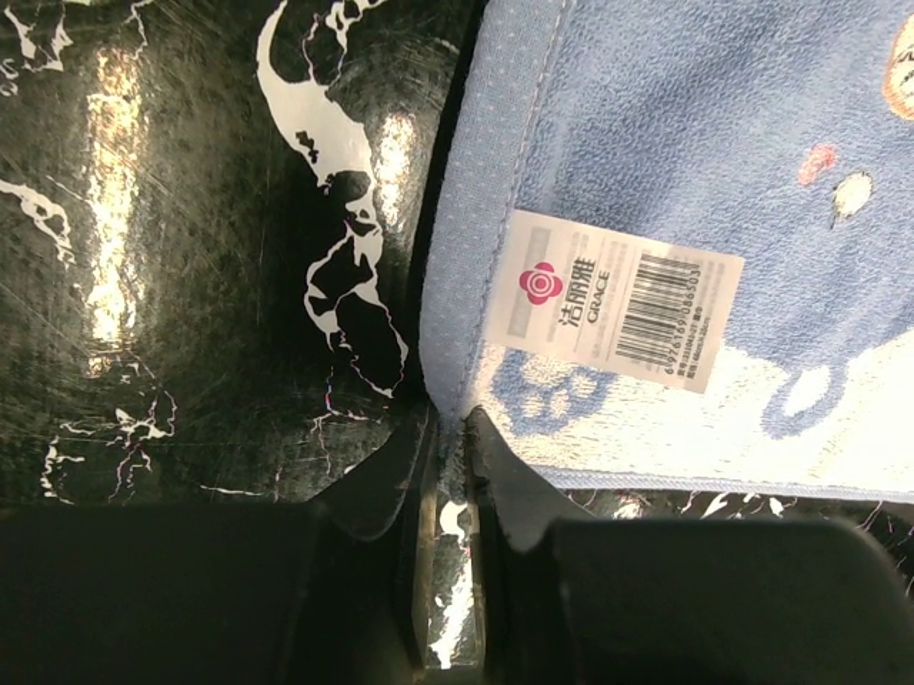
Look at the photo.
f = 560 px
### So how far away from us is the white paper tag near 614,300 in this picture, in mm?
Somewhere near 155 mm.

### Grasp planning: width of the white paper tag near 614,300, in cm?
Somewhere near 3.9 cm.

